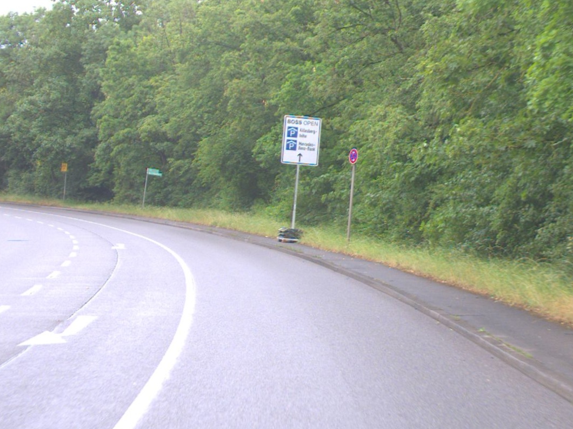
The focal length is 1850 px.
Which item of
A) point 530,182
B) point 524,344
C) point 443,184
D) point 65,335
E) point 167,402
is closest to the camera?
point 167,402

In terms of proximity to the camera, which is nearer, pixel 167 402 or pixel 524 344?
pixel 167 402

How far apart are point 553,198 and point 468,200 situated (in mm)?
4739

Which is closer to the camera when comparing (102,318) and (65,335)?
(65,335)

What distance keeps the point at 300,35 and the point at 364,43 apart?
10601 mm

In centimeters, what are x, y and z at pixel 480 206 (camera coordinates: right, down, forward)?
(447, -19, 4248)

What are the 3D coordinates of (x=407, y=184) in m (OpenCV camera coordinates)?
(3.66, -0.90, 55.91)

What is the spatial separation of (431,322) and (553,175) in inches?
593

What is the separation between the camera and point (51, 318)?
2347 cm

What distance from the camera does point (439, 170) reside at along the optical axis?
5293 centimetres

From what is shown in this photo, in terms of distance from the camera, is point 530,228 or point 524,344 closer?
point 524,344

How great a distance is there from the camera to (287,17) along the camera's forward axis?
76454 millimetres

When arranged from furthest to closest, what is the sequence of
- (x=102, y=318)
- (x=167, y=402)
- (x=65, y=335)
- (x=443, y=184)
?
(x=443, y=184), (x=102, y=318), (x=65, y=335), (x=167, y=402)

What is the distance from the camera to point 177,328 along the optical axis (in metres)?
21.9

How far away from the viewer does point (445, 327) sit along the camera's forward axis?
22.6m

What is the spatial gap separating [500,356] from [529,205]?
21133 millimetres

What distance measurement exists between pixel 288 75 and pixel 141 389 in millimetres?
62318

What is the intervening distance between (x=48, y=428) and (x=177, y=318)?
455 inches

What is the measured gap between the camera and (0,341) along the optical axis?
19564mm

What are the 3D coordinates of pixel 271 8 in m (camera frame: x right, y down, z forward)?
(-0.62, -8.58, 77.78)

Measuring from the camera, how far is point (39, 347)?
1888 cm

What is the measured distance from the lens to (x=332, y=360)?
59.3 feet

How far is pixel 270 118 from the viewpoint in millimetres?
76547
